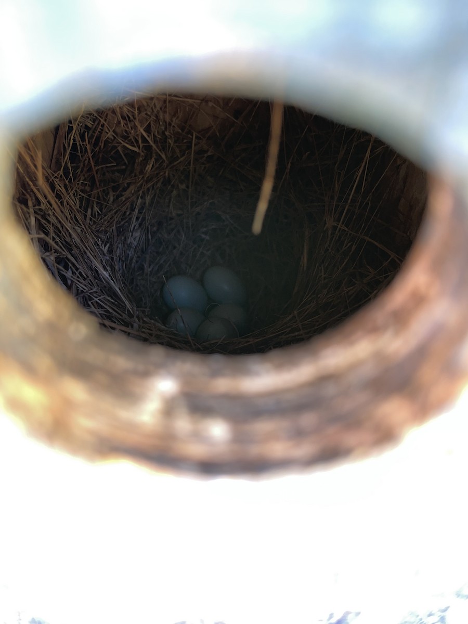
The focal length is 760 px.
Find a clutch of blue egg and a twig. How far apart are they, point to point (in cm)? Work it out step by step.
Clutch of blue egg: pixel (207, 305), depth ≈ 33.7 cm
Twig: pixel (269, 167), depth ≈ 19.6 cm
Offset across the image ≈ 4.0 cm
Depth offset = 33.7 - 19.6 = 14.1 cm
Distance = sqrt(offset across the image^2 + depth offset^2) = sqrt(4.0^2 + 14.1^2) = 14.7 cm
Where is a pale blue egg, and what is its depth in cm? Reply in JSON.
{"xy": [184, 293], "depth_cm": 32.9}
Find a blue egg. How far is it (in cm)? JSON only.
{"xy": [224, 286], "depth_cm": 33.2}
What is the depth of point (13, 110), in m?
0.180
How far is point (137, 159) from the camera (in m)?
0.321
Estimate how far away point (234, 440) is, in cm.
18.0
